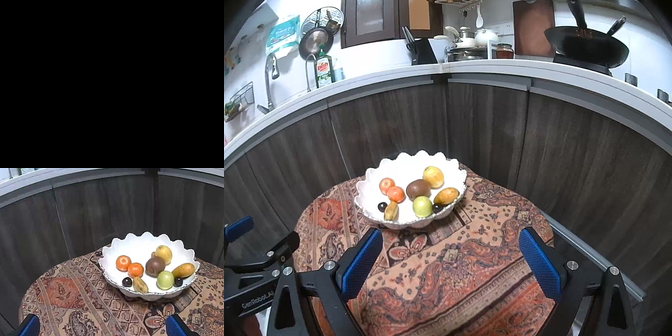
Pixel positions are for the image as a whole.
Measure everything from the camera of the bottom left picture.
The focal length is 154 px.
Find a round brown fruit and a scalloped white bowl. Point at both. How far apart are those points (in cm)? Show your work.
Round brown fruit: at (155, 265), depth ≈ 40.7 cm
Scalloped white bowl: at (144, 241), depth ≈ 51.5 cm
Difference across the image ≈ 8.8 cm
Depth difference = 51.5 - 40.7 = 10.8 cm
Distance = sqrt(difference across the image^2 + depth difference^2) = sqrt(8.8^2 + 10.8^2) = 13.9 cm
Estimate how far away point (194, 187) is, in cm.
42.3
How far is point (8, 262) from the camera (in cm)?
48.4
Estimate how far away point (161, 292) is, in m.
0.384
